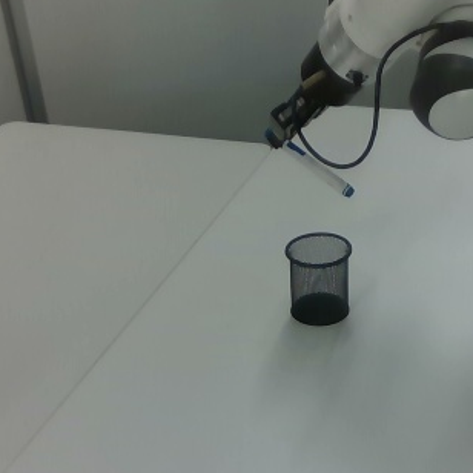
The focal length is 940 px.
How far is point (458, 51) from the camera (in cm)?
93.9
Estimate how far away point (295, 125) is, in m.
1.160
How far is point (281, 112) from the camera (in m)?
1.111
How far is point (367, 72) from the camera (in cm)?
103.6
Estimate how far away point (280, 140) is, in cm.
120.2
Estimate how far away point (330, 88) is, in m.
1.073
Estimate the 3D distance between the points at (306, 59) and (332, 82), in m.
0.049
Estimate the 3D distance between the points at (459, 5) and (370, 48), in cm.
10.0
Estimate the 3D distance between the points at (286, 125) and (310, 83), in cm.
5.6
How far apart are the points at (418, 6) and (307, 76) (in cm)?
17.7
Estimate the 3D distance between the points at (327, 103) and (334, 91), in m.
0.023
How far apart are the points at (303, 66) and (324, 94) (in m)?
0.043
